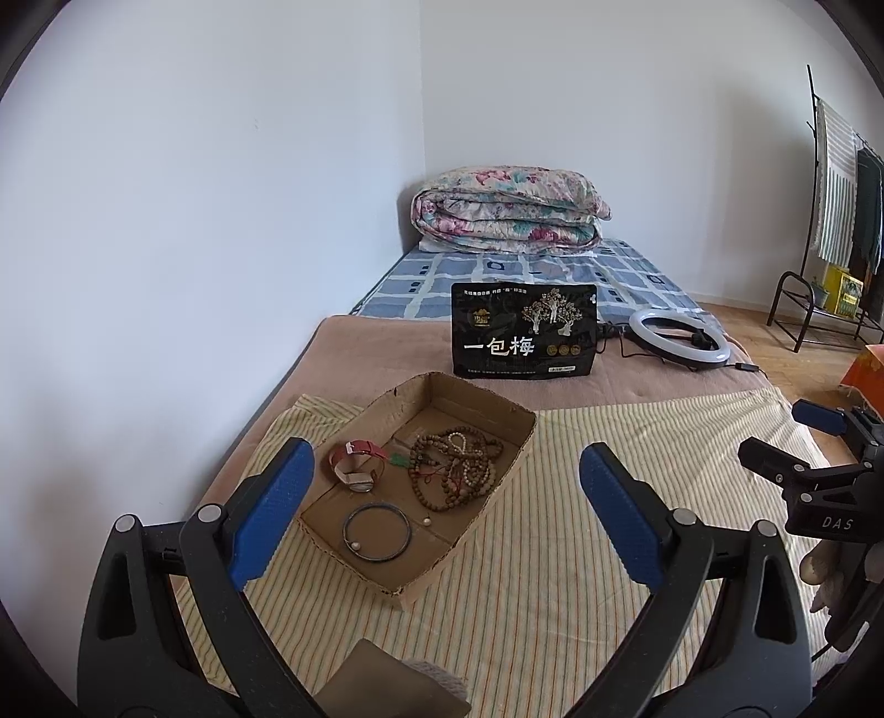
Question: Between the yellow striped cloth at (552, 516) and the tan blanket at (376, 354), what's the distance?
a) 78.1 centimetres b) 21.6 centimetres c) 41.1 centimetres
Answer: c

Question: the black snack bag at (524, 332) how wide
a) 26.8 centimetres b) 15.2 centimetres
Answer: b

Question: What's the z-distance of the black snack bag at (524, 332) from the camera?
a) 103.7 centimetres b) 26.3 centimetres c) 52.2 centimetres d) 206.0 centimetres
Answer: c

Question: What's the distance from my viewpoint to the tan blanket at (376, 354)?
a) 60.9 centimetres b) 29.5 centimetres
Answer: a

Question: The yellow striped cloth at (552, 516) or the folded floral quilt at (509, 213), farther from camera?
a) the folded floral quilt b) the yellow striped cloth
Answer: a

